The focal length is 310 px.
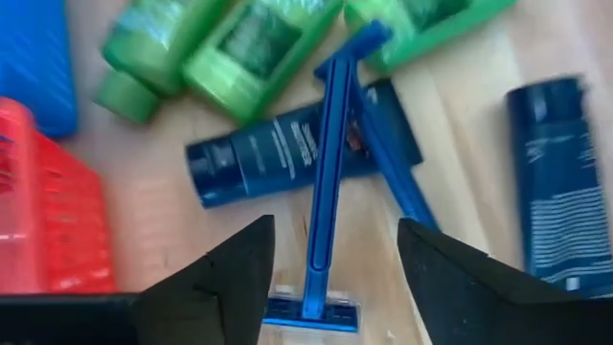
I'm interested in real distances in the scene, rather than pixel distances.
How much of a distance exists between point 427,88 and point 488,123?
44 millimetres

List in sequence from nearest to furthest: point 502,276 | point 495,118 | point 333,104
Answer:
point 502,276
point 333,104
point 495,118

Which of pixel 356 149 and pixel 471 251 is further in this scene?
pixel 356 149

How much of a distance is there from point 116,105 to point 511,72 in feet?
0.772

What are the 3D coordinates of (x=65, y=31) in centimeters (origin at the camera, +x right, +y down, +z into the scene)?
(-14.0, -8.4, 17.7)

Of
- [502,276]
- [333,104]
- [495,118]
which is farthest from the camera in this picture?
[495,118]

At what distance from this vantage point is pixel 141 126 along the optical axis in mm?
174

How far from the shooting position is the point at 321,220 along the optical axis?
15.0 cm

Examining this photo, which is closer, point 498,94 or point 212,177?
point 212,177

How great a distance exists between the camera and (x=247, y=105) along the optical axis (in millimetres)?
157

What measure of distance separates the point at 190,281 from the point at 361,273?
120mm

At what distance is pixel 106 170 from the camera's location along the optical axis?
16.6 cm

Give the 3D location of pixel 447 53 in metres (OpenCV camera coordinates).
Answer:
(0.089, -0.080, 0.199)

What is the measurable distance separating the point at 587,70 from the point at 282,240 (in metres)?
0.228

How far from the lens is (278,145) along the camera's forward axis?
15.6 centimetres

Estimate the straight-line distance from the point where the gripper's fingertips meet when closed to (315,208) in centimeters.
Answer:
4.2

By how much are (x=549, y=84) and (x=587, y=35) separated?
0.088 metres

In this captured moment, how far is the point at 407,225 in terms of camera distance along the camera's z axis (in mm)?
99

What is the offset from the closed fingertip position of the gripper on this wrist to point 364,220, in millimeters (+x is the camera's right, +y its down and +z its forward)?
(20, 5, 61)

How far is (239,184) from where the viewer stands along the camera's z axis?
151 mm

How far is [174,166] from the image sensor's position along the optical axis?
173 mm

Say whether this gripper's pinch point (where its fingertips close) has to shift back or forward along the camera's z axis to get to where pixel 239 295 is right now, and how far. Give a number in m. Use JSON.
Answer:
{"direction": "back", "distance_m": 0.040}

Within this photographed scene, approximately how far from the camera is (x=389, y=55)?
0.552 ft

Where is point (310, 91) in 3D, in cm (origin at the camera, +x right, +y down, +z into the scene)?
(0.1, -5.0, 18.2)

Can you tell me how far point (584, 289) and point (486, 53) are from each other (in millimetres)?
147

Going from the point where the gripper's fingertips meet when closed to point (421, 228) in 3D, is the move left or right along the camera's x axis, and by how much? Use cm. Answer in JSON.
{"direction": "right", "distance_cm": 2.4}
